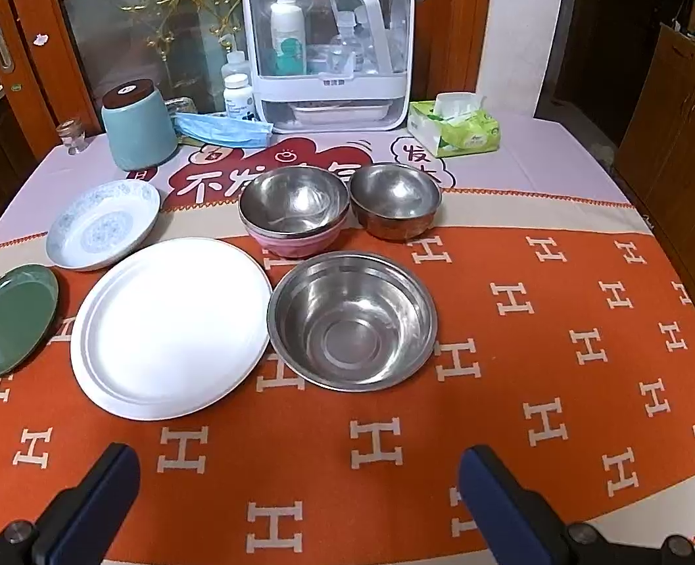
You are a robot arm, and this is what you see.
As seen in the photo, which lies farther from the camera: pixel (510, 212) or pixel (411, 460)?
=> pixel (510, 212)
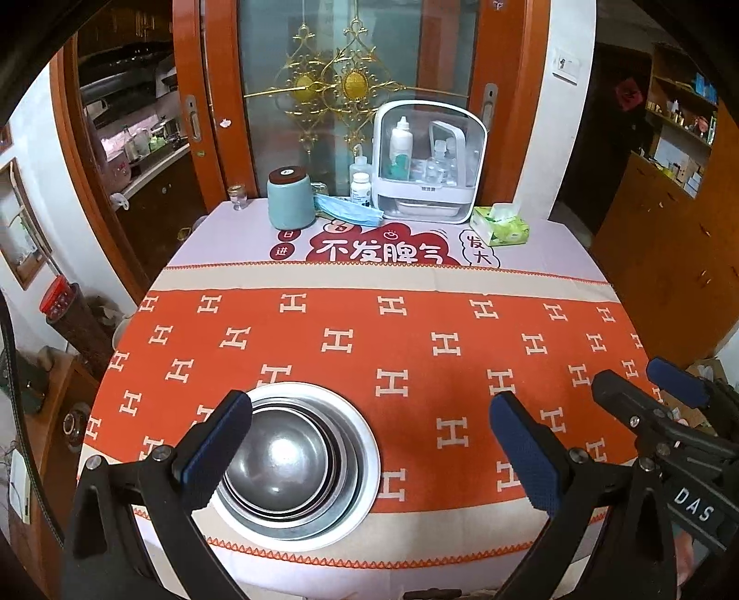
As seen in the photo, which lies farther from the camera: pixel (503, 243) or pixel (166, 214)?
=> pixel (166, 214)
